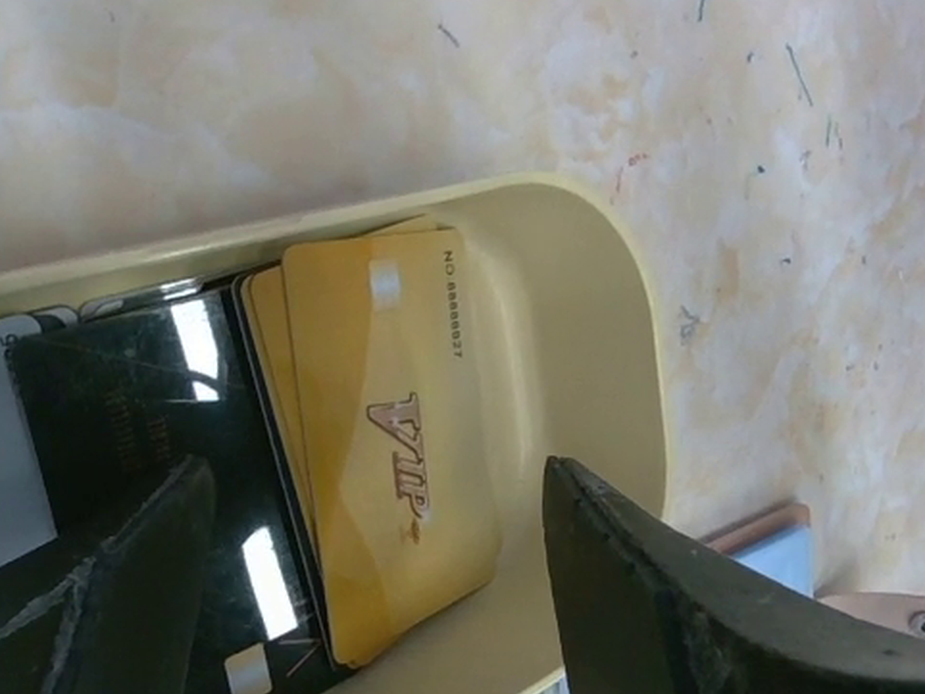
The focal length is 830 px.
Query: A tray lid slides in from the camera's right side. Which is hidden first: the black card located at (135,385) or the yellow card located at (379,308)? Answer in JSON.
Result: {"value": "the yellow card"}
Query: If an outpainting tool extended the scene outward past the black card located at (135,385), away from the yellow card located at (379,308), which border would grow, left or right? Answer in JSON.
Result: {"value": "left"}
